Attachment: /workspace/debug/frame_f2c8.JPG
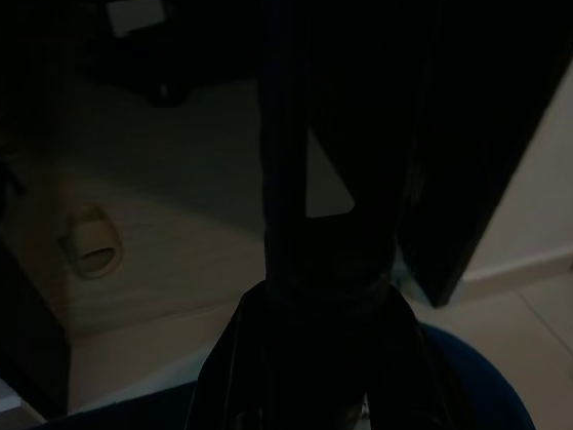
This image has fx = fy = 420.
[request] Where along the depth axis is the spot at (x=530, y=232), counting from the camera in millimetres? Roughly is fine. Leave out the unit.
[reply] 792
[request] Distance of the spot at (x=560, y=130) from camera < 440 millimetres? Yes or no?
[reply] no
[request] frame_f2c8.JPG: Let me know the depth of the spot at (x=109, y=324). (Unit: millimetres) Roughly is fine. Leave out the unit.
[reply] 808
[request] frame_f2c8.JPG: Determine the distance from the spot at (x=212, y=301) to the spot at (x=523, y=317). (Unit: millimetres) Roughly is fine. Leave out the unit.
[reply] 638
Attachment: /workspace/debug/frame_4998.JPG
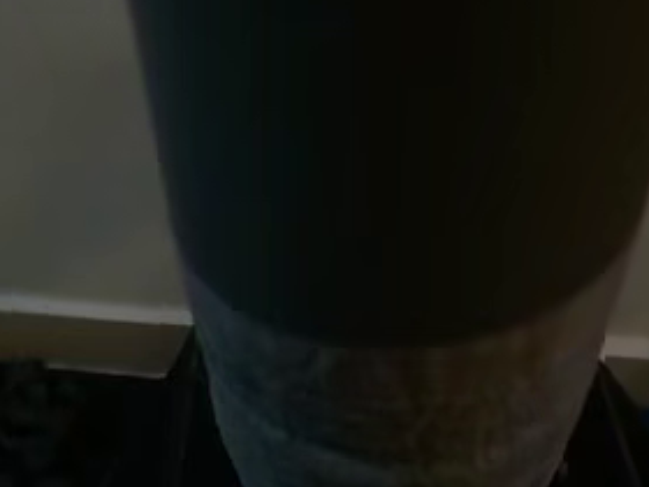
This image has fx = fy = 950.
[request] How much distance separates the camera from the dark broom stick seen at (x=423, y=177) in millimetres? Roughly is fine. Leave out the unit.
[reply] 49
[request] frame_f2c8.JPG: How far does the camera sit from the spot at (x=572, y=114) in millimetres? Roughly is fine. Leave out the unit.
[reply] 593
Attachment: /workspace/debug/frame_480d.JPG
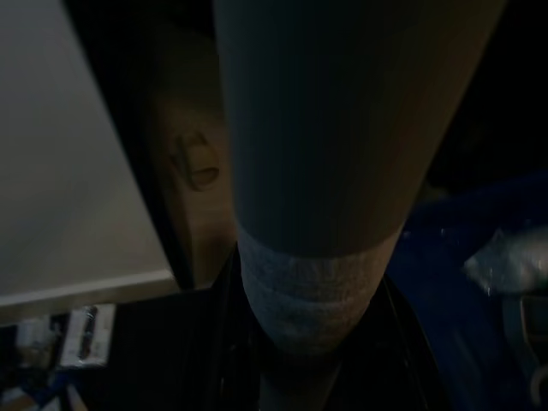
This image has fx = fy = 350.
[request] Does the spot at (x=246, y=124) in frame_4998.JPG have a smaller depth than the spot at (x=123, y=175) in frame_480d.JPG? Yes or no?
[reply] yes
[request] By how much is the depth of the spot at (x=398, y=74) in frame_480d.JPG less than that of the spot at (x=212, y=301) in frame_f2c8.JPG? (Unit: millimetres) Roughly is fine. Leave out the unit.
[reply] 813
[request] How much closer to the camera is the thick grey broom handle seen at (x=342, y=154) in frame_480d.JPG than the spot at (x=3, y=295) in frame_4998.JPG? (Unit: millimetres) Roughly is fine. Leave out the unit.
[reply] 801
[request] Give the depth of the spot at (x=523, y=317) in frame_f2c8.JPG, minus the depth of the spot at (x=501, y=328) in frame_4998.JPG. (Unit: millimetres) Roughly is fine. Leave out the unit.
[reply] 788
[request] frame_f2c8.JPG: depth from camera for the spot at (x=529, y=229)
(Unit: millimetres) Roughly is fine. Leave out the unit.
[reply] 784
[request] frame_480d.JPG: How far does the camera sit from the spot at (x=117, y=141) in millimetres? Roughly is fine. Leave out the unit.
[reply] 445
